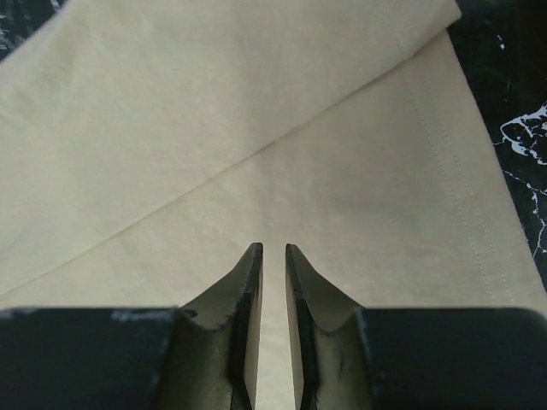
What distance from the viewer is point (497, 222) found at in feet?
0.49

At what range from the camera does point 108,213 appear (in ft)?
0.69

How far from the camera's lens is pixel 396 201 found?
160 mm

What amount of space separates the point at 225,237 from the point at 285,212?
4.0cm

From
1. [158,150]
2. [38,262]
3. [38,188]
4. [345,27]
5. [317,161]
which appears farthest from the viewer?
[38,262]

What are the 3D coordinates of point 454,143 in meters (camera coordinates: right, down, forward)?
(0.078, -0.029, 0.146)

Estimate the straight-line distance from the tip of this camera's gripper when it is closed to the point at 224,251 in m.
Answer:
0.05

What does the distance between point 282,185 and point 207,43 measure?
0.08 m

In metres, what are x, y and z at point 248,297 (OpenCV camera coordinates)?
(-0.008, 0.023, 0.088)

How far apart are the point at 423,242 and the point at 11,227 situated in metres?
0.28

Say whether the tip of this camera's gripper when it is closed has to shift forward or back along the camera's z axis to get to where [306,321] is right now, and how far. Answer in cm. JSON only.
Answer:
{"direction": "back", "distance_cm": 7.9}

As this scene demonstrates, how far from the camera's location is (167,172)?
191 mm

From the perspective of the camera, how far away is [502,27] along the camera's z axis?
13.1cm

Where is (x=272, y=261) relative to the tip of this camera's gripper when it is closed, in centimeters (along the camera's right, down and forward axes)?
(-0.1, 1.0, 3.8)

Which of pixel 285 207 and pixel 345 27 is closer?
pixel 345 27

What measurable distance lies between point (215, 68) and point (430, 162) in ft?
0.37

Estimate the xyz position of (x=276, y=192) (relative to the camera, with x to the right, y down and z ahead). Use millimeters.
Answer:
(0, -8, 175)

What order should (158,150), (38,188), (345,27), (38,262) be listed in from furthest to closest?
(38,262), (38,188), (158,150), (345,27)

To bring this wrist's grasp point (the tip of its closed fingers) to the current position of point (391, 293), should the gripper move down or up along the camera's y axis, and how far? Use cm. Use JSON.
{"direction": "down", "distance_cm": 2.4}

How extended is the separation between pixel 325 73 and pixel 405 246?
91 mm

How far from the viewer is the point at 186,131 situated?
18.1cm

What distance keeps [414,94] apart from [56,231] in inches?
9.38

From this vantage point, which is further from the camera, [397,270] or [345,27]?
[397,270]

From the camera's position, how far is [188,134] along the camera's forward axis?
0.18 meters

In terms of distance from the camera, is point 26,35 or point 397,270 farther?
point 26,35

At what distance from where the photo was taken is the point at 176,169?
189 mm

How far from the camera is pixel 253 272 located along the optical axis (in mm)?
109
